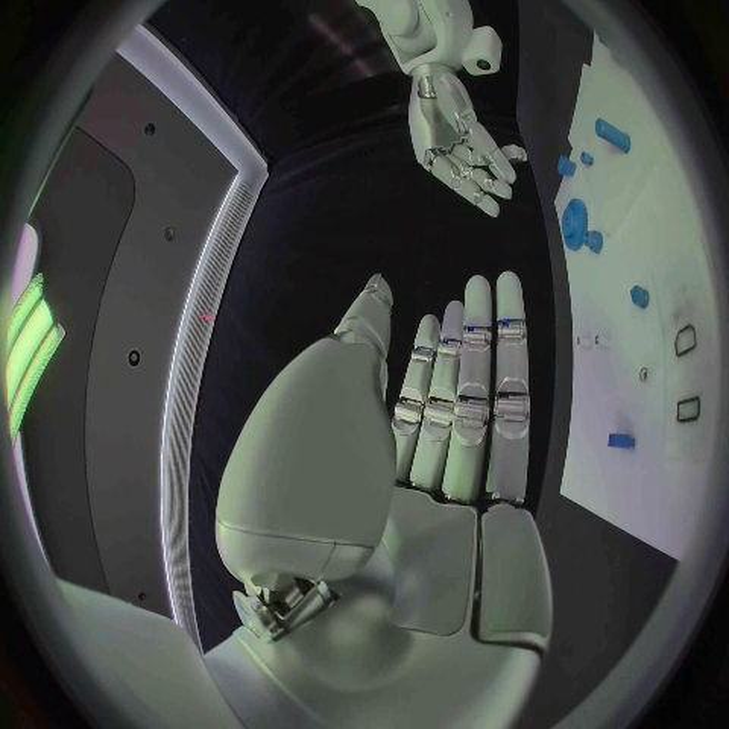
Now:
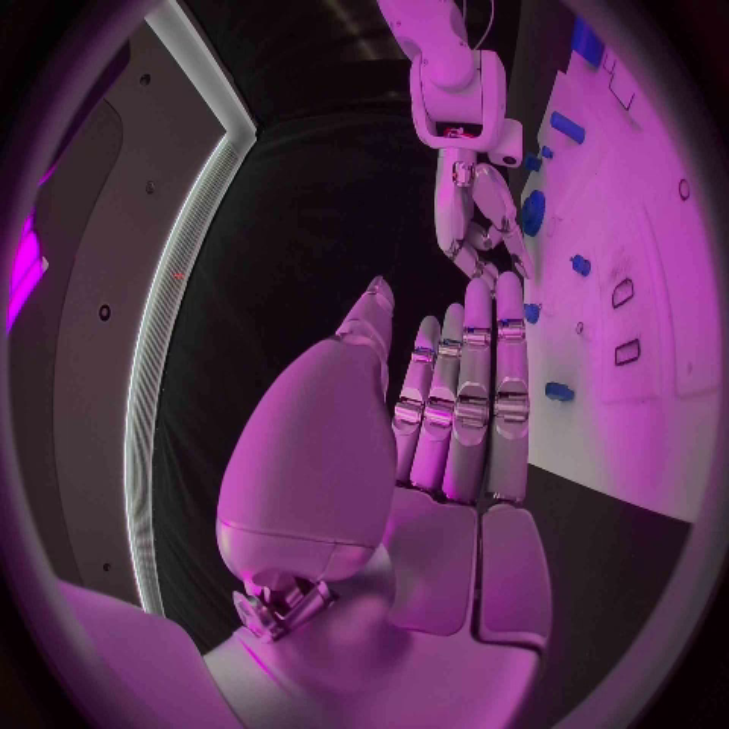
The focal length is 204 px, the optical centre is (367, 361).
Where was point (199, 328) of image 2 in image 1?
[229, 368]
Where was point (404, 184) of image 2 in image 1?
[424, 199]
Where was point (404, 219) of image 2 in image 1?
[428, 236]
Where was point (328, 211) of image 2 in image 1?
[349, 238]
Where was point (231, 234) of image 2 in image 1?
[253, 272]
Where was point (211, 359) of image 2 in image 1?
[244, 398]
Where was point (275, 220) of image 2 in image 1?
[296, 254]
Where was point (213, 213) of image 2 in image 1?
[233, 252]
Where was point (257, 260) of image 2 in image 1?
[282, 296]
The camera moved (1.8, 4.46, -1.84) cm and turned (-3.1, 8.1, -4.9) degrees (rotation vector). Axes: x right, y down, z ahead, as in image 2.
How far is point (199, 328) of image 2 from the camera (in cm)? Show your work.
In image 1: (229, 368)
Lens distortion: too large to triangulate
Estimated depth ~ 77.9 cm
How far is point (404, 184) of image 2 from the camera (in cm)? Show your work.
In image 1: (424, 199)
Lens distortion: too large to triangulate
Estimated depth ~ 68.5 cm
